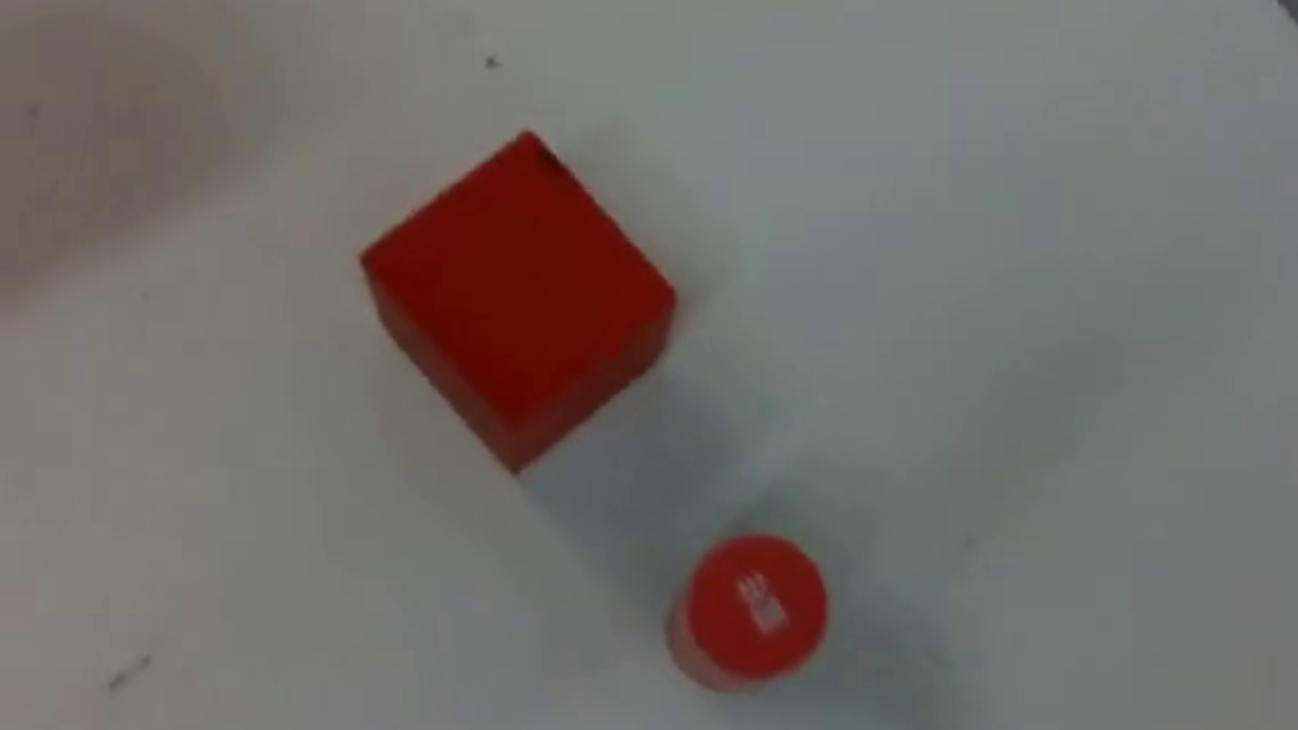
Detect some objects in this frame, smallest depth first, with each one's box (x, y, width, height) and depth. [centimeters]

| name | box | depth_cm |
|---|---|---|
| red cylinder | [668, 536, 160, 155] | 28.1 |
| red cube | [363, 132, 312, 340] | 30.0 |

